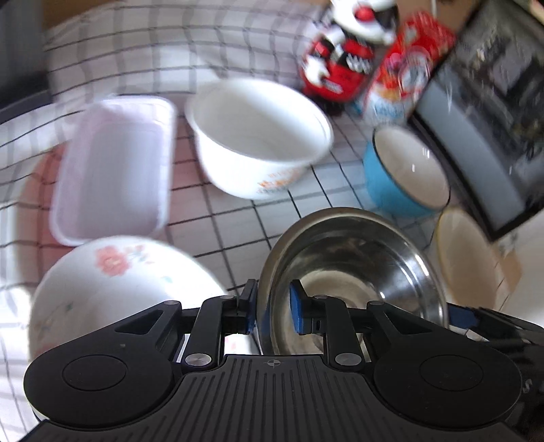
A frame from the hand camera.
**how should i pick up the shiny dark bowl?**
grip it gently by the rim and keep it level as you lift.

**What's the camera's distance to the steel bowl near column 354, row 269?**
I'd estimate 197 millimeters.

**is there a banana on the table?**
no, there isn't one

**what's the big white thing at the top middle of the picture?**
a white bowl

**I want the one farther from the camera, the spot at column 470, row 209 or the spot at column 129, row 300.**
The spot at column 470, row 209 is the more distant one.

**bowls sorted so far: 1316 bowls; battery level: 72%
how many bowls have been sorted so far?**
1316 bowls have been sorted so far.

